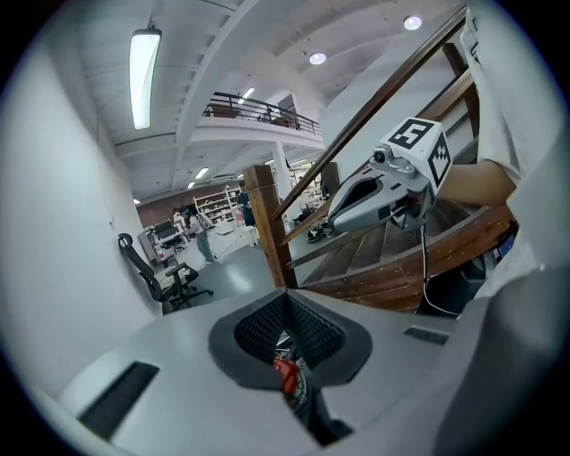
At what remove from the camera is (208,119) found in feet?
6.448

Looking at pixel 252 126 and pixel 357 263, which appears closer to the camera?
pixel 357 263

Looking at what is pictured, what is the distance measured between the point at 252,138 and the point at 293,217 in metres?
2.346

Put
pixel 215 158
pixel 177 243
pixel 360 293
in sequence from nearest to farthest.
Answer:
pixel 360 293 < pixel 215 158 < pixel 177 243

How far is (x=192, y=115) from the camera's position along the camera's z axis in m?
1.286

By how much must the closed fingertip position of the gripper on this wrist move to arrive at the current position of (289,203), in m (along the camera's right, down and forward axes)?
(0.021, -0.185, 0.717)

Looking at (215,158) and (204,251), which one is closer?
(204,251)

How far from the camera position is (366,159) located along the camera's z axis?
4.963 feet

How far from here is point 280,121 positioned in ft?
12.579

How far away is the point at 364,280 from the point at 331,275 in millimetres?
308

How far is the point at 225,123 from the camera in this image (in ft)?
7.352

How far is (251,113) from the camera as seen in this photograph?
3150mm

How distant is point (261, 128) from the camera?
2916 millimetres

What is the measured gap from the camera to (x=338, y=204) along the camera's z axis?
182 mm

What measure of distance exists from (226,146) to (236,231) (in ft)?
10.664

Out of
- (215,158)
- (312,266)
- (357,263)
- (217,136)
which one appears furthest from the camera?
(215,158)

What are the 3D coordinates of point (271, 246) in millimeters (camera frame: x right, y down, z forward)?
(-108, 167, 1024)

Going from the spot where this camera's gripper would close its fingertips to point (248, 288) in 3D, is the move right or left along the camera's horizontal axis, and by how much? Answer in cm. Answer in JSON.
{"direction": "left", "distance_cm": 48.6}

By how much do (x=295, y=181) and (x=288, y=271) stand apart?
4.261 metres

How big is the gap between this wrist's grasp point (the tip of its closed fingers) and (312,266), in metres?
1.810

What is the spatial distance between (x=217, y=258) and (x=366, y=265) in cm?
284.1

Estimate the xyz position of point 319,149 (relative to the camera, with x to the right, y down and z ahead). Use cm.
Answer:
(144.1, -319.6, 516.3)

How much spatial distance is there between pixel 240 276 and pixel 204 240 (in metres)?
1.548

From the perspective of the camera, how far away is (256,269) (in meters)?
2.009

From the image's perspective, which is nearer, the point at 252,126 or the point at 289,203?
the point at 289,203

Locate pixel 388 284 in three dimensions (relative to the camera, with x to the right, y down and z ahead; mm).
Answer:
(621, 361, 651)

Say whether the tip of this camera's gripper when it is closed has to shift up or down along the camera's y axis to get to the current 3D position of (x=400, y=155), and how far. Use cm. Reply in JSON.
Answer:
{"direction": "up", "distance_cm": 15.3}
